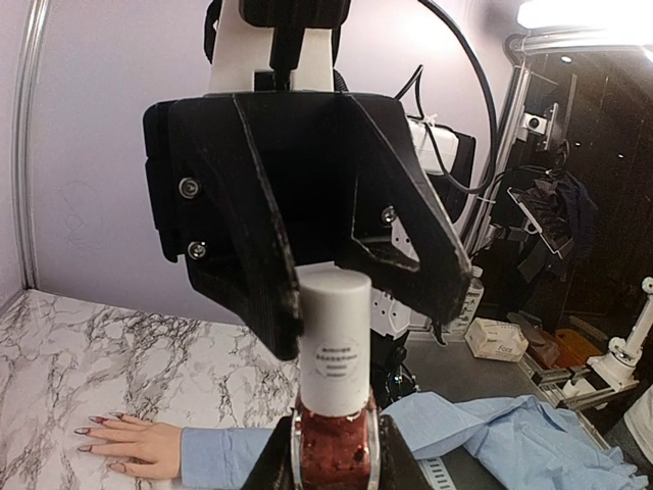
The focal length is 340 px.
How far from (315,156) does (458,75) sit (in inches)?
25.69

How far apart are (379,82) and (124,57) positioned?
48.9cm

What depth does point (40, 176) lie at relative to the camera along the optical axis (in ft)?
1.740

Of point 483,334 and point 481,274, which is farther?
point 481,274

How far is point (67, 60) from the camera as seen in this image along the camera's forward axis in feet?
1.509

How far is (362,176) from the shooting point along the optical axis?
11.4cm

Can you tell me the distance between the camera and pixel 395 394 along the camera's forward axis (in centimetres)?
60.3

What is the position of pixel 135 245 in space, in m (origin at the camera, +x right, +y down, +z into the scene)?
(-0.409, -0.012, 0.633)

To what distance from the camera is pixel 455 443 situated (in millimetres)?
453

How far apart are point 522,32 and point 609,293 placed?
4064 millimetres

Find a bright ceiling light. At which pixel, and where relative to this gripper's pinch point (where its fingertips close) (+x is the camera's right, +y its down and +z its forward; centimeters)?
(582,12), offset (41.3, -44.9, 27.9)

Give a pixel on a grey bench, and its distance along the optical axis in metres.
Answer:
(459, 373), 0.710 metres

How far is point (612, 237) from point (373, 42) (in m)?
3.818

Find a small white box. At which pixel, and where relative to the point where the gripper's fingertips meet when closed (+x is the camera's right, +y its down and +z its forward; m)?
[497, 339], offset (0.403, 0.163, 0.671)

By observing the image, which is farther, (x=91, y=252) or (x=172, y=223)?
(x=91, y=252)

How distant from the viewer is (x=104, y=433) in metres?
0.341

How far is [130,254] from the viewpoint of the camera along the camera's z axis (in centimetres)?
63.8

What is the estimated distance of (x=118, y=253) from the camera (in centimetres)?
63.2

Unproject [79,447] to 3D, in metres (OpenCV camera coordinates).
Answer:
(-0.340, 0.263, 0.322)

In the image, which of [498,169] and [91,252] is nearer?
[91,252]
